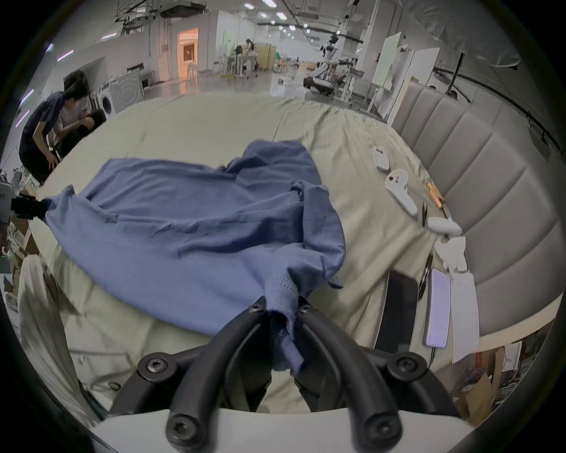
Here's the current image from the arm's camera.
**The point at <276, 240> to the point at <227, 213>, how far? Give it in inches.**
3.6 inches.

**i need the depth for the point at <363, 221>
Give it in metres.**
0.302 metres.

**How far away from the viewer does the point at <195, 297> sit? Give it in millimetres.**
174 millimetres.

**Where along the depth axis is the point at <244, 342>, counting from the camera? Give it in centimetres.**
6.3 centimetres.

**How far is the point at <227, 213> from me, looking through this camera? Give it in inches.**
10.1 inches.

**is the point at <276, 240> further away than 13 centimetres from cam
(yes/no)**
Yes.

